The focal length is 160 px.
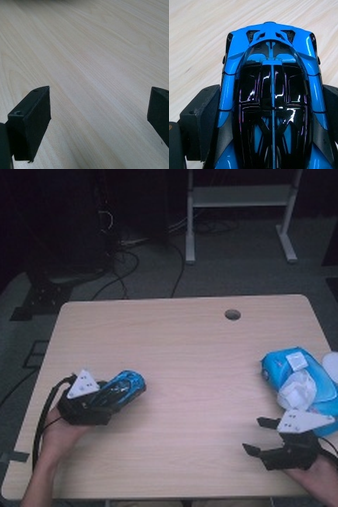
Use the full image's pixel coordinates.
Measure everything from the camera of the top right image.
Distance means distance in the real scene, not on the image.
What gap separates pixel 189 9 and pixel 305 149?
1.124 feet

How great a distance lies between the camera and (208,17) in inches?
11.63

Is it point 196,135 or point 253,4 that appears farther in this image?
point 253,4

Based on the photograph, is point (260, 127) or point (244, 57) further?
point (244, 57)

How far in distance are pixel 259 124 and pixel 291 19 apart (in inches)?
9.37

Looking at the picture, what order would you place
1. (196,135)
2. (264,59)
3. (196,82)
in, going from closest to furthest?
(196,135) → (264,59) → (196,82)

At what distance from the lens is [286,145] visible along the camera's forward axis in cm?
6.7

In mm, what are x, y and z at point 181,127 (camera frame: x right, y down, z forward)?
(-28, 17, 62)

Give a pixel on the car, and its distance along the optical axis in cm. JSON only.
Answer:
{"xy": [271, 81], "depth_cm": 7.8}

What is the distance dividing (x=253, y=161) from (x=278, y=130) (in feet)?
0.055

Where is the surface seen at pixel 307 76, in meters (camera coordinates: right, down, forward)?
(0.029, -0.005, 0.085)

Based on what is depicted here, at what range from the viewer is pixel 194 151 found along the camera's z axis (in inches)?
2.53

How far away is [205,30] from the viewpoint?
27.1 centimetres

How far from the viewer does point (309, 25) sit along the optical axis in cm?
24.8

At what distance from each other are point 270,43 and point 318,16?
0.686 feet

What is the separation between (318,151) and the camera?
0.068 meters

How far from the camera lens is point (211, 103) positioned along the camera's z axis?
0.074 metres

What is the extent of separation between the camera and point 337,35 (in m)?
0.227
